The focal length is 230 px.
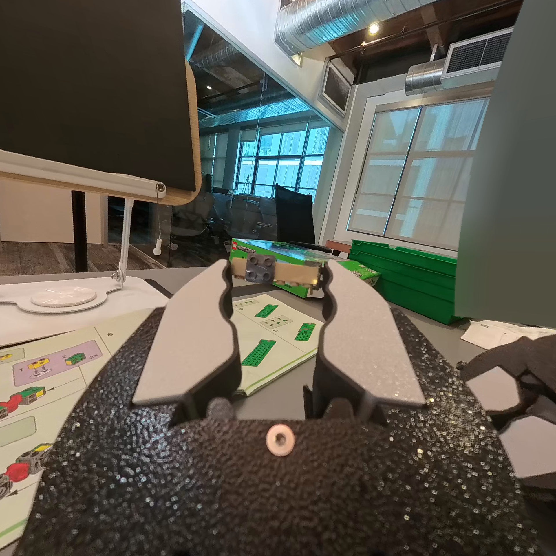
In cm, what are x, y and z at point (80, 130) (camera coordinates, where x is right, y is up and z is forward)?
(-21.9, 16.4, 25.9)

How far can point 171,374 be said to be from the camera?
0.067 metres

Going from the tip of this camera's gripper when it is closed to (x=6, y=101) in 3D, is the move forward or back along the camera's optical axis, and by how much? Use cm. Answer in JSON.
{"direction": "forward", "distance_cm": 7.5}

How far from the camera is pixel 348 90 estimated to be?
3.793m

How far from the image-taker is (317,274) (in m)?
0.127

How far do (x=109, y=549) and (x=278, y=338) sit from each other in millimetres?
282

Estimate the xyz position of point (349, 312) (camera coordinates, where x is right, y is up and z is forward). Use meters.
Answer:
(0.028, -0.013, 0.090)

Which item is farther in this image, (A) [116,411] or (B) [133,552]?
(A) [116,411]

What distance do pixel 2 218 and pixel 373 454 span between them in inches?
155.40

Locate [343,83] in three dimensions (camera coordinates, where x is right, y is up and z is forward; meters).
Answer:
(1.032, 3.061, 3.672)

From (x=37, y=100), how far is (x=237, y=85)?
5.344 meters

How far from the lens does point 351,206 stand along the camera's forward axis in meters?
4.436

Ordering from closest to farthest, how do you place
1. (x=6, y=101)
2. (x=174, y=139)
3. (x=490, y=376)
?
1. (x=490, y=376)
2. (x=6, y=101)
3. (x=174, y=139)

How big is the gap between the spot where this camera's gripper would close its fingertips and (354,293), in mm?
57

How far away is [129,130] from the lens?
0.295m

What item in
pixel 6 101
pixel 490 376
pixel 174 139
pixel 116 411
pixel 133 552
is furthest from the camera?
pixel 174 139

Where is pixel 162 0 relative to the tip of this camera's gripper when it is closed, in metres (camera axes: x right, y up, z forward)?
(-0.162, 0.377, 0.181)

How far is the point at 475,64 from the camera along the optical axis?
2.506 metres

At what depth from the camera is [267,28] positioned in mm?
2546

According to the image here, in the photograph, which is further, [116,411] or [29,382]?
[29,382]

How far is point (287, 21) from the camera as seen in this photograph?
2.503 metres

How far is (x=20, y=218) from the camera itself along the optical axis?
2.616 meters

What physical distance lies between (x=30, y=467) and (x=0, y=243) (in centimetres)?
373.1

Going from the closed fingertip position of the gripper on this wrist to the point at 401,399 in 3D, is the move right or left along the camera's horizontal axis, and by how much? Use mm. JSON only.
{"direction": "right", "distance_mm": 32}

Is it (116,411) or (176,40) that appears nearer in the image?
(116,411)

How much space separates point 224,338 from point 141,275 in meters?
0.450

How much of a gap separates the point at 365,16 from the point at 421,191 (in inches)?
94.20
